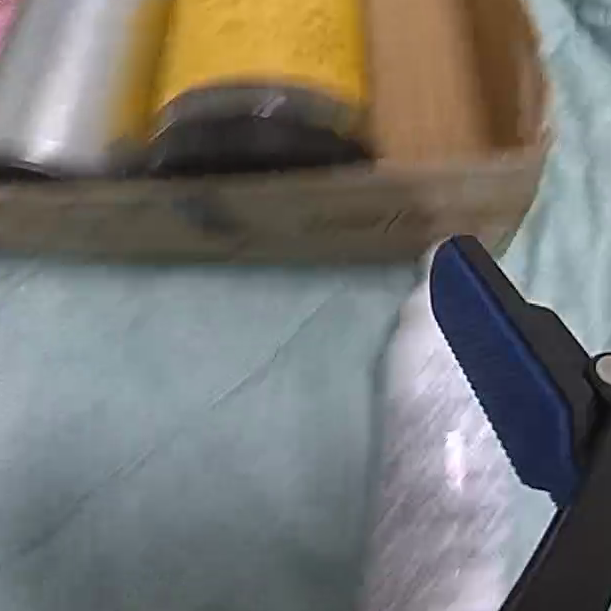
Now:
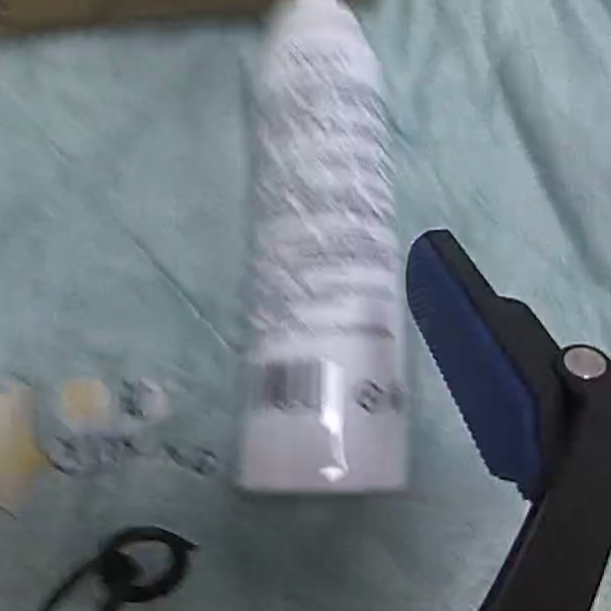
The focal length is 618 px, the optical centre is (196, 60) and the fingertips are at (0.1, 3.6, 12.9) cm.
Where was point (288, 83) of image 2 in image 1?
[423, 391]
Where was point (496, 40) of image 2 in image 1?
out of view
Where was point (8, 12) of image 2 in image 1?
[118, 242]
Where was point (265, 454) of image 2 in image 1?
out of view
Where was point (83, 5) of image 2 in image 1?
[203, 248]
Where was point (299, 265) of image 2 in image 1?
[424, 573]
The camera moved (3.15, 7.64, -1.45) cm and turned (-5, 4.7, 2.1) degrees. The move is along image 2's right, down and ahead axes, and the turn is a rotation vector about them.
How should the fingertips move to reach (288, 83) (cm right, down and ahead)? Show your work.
In image 1: (423, 391)
Lens distortion: too large to triangulate
Estimated depth ≈ 18.8 cm
Right of the camera = (x − centre x) × depth / focal length = (288 − 196) × 18.8 / 618 = 2.8 cm
Down from the camera = (y − centre y) × depth / focal length = (83 − 60) × 18.8 / 618 = 0.7 cm
From the fingertips = (right, down, depth) − fingertips = (2.8, 0.7, 18.8) − (0.1, 3.6, 12.9) = (2.7, -2.9, 5.9) cm
Between the fingers? no
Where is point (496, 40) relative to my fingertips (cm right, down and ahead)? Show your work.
In image 1: out of view, so can't triangulate
Estimated depth ≈ 20.9 cm
Right of the camera ≈ 11.1 cm
Down from the camera ≈ -0.7 cm
From the fingertips = (right, down, depth) − fingertips = (11.1, -0.7, 20.9) − (0.1, 3.6, 12.9) = (11.0, -4.3, 8.0) cm
Between the fingers? no
